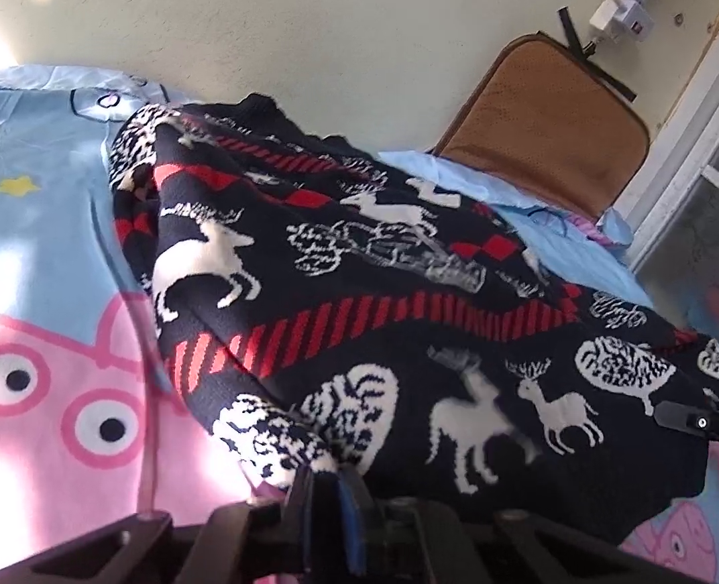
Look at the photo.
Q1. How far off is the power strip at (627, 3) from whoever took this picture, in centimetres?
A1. Maybe 52.0 centimetres.

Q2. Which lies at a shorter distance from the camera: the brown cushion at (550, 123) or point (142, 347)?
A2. It's point (142, 347).

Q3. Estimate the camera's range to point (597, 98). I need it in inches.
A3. Close to 25.7 inches.

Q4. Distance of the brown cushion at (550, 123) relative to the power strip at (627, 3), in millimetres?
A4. I get 223 millimetres.

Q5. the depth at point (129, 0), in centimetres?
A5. It's roughly 42.8 centimetres from the lens.

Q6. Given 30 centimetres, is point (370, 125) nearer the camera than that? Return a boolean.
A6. false

